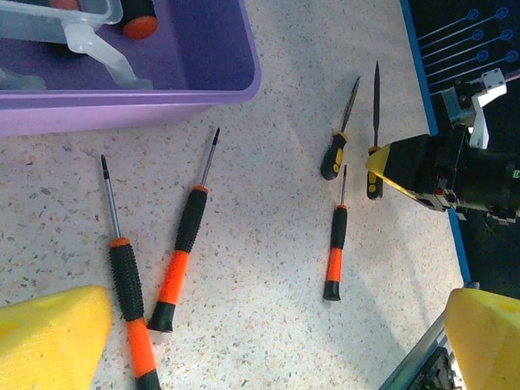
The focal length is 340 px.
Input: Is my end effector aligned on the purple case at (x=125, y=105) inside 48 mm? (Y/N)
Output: N.
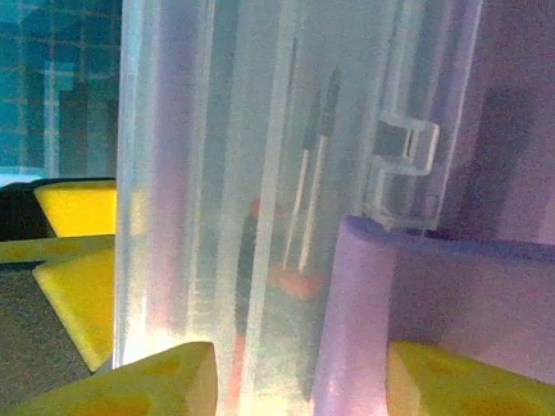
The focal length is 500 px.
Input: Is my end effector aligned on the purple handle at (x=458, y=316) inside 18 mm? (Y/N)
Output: N.
